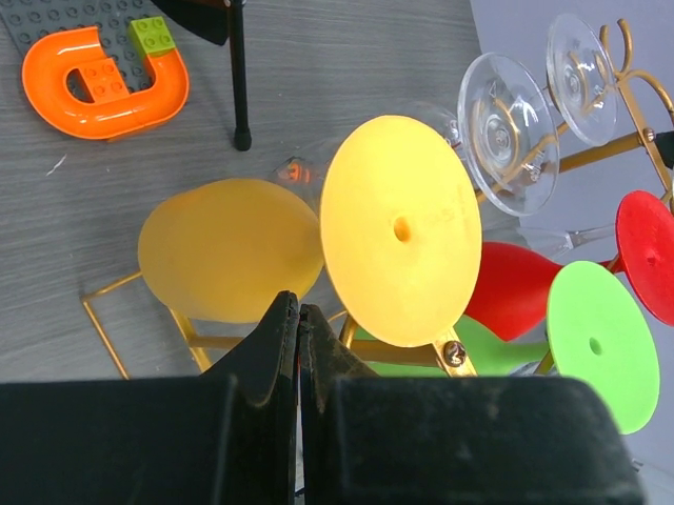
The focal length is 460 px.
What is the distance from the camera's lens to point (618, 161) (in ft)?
2.34

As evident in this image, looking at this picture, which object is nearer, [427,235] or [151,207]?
[427,235]

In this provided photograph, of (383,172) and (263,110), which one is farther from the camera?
(263,110)

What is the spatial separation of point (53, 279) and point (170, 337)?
0.374 ft

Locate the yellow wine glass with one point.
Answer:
(400, 247)

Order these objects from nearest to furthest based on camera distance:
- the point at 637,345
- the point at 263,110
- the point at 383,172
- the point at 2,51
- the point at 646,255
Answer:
the point at 383,172, the point at 637,345, the point at 646,255, the point at 2,51, the point at 263,110

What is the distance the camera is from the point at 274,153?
52.0 cm

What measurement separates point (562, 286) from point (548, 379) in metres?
0.18

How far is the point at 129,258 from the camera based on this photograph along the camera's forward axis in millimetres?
411

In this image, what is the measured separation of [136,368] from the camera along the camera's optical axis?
0.40m

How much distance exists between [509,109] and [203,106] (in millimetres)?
366

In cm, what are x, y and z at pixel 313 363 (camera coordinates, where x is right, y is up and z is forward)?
(-0.5, -2.2, 8.9)

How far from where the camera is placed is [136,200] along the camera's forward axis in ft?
1.38

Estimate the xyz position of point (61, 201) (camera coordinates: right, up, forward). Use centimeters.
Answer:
(-24.1, 4.5, 38.3)

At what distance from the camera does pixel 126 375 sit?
1.305 ft

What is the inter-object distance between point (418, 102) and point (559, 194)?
305mm

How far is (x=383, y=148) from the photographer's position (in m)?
0.15

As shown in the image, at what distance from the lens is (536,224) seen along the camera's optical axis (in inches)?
32.58
